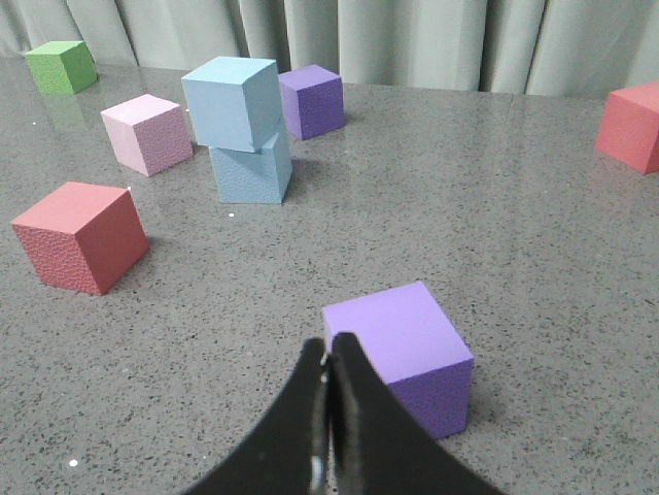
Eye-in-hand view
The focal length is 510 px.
### Could you tell me how far apart the purple cube at column 399, row 352 and the surface at column 248, row 287 really are, in cm?
16.9

### Can you tell how far the surface at column 378, row 404 is from the camera, in cm?
8.4

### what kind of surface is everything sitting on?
it's a gray, speckled surface.

### Give me the depth of the purple cube at column 399, row 352. (Unit: cm)
25.3

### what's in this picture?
several colorful cubes are spread out on a speckled gray surface, with a dark gripper reaching in from the bottom.

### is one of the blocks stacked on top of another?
yes, a light blue one is

### Can you estimate how far the surface at column 257, row 282 is from the surface at column 348, row 392, in cm?
31.2

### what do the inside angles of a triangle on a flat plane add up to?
they add up to 180 degrees.

